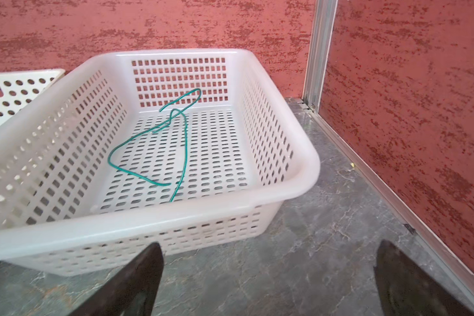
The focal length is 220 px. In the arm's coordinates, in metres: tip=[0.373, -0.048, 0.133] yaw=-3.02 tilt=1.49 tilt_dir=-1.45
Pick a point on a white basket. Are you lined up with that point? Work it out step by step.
White basket: pixel (36, 171)
Spot straight below the gripper: below the image
Offset right in the image ≈ -0.209 m
Offset up in the image ≈ 0.096 m
Image right, in the arm's axes = (cos(yaw), sin(yaw)) = (cos(-3.02), sin(-3.02)) = (-0.993, -0.121)
Image up, in the arm's axes = (-sin(yaw), cos(yaw)) = (0.121, -0.993)
Move = offset right × image right + offset up × image up = -0.209 × (-0.993, -0.121) + 0.096 × (0.121, -0.993) = (0.219, -0.070) m
Target = tip + move = (0.373, -0.048) + (0.219, -0.070) = (0.592, -0.118) m
Length of the move = √(0.219² + (-0.070)²) = 0.230 m
Lined up (within 0.02 m)? 0.230 ≥ 0.02, so no
